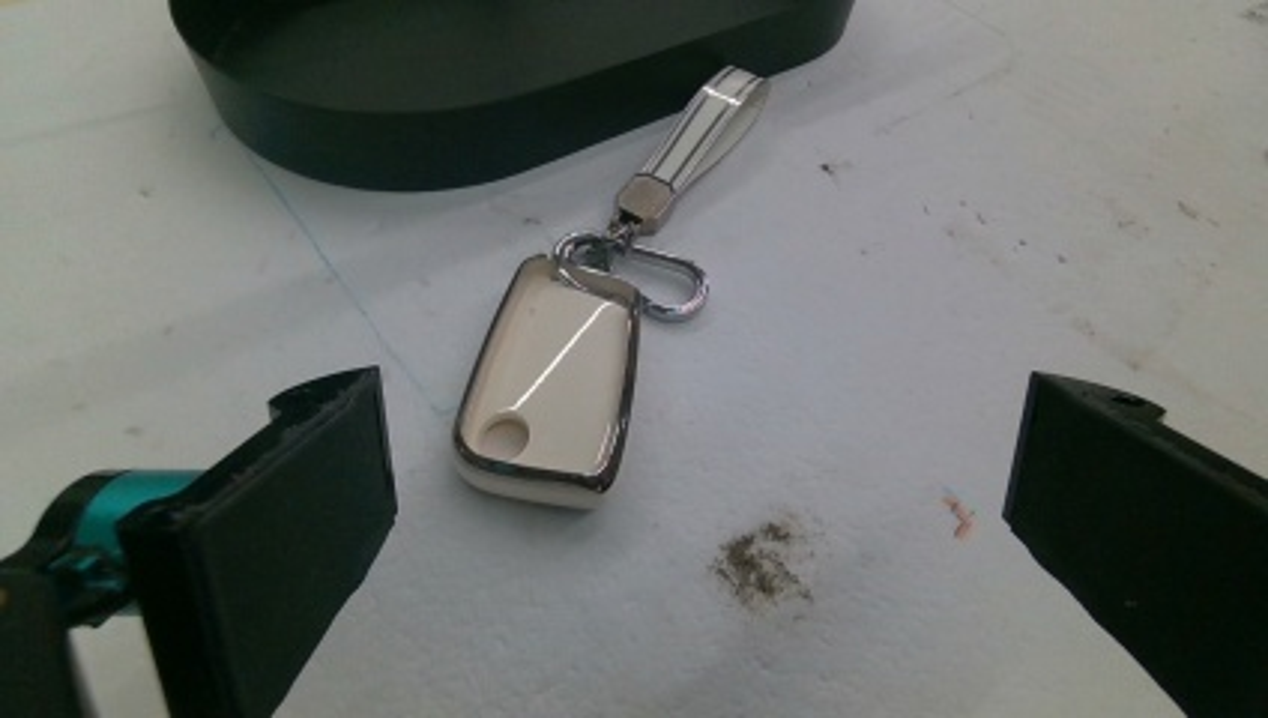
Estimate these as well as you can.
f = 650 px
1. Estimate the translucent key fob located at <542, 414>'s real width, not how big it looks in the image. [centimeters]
It's about 3.9 cm across.
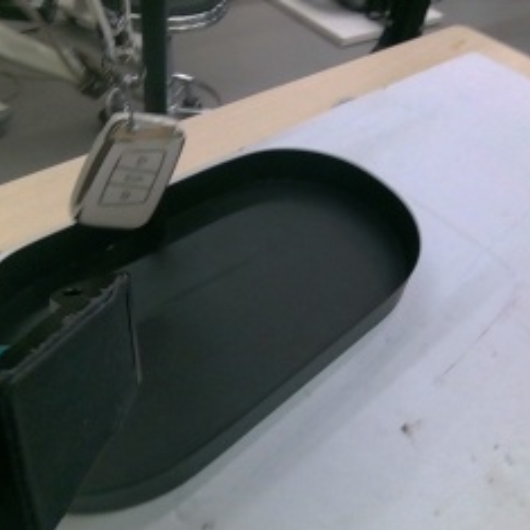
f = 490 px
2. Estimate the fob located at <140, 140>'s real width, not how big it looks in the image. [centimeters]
It's about 3.8 cm across.
